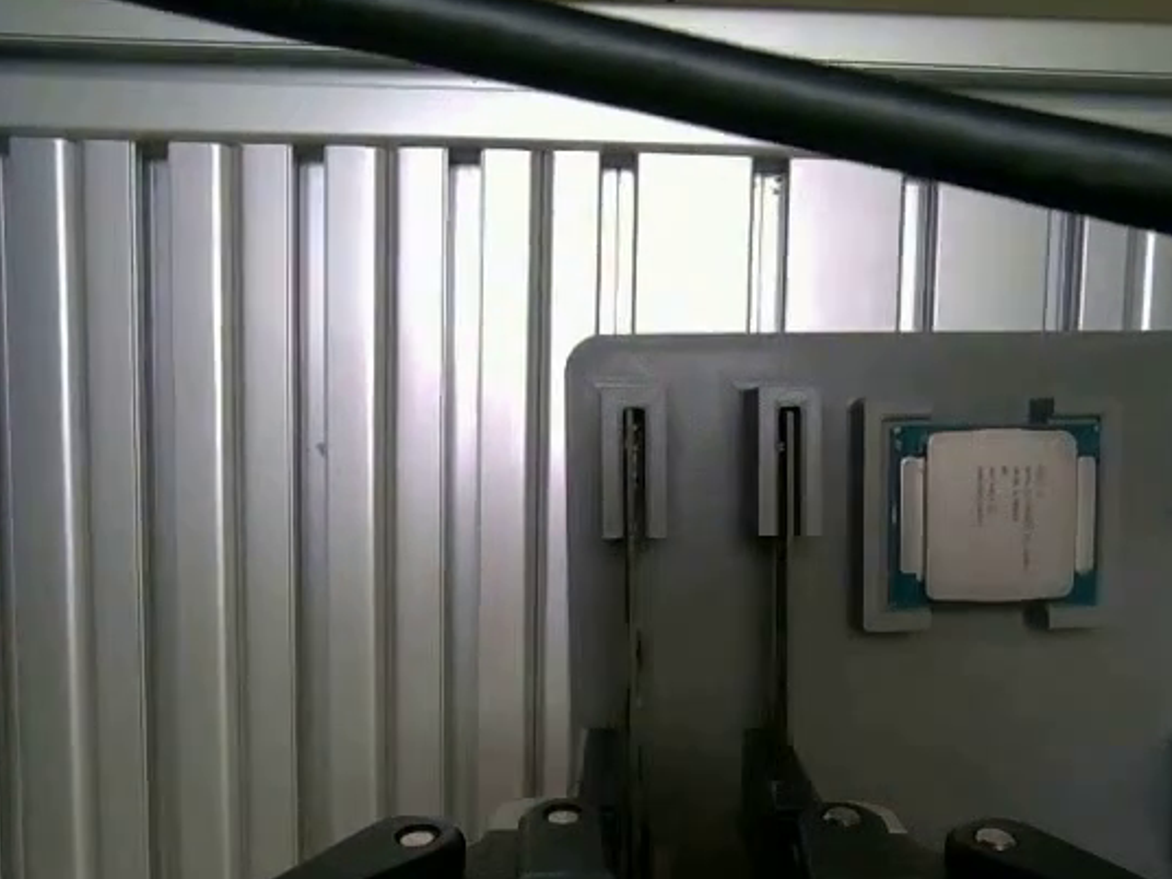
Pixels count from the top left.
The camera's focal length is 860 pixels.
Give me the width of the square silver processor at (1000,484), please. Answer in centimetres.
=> 3.8 centimetres.
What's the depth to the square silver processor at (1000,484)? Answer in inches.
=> 8.2 inches.
